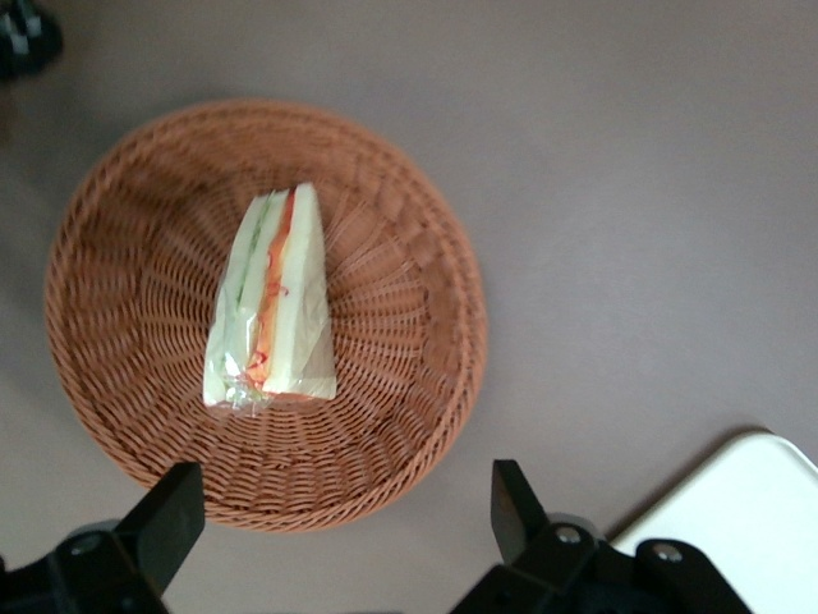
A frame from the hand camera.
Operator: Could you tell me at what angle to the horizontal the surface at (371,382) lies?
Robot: 11°
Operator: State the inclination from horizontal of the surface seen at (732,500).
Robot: 0°
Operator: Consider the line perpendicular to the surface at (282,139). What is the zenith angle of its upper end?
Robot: 51°
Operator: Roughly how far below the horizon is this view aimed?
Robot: 79°
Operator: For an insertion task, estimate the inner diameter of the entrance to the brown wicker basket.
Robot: 27.8 cm
